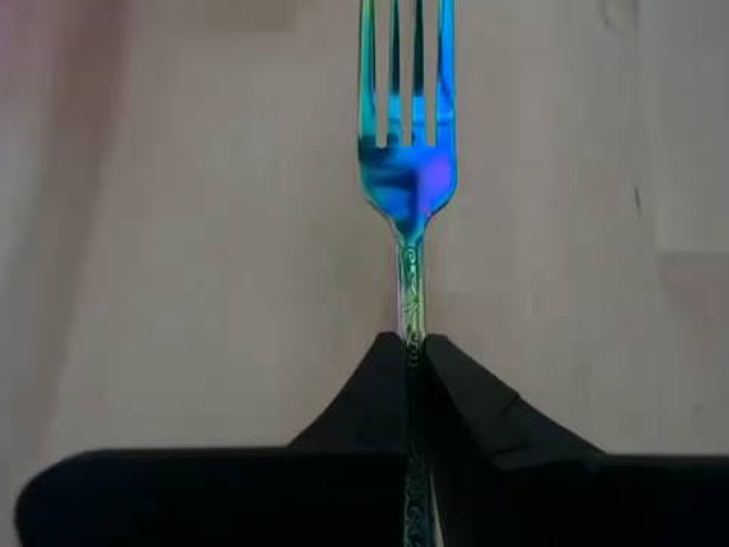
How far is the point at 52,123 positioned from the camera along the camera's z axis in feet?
0.635

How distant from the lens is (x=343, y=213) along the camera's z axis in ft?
0.577

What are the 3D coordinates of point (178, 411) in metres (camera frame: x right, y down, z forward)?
(-0.061, 0.045, 0.163)

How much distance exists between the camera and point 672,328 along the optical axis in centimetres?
15.8

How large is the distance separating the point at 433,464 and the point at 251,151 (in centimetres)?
13.6

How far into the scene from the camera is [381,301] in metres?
0.167

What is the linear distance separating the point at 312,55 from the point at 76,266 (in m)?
0.118

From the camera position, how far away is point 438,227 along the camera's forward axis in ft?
0.564

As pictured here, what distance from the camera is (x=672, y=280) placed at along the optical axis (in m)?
0.162

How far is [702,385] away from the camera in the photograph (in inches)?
6.02

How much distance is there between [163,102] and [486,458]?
0.184 meters

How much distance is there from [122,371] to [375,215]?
10.2 centimetres

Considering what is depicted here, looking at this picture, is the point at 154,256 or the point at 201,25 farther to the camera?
the point at 201,25

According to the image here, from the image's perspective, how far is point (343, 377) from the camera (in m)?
0.162

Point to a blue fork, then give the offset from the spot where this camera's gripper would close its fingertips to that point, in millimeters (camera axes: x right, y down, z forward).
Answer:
(409, 175), offset (-3, -42, 1)

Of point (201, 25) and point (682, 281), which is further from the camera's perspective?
point (201, 25)

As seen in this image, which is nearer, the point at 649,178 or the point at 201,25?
the point at 649,178

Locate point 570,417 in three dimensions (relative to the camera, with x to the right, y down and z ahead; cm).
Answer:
(6.6, 4.6, 15.4)
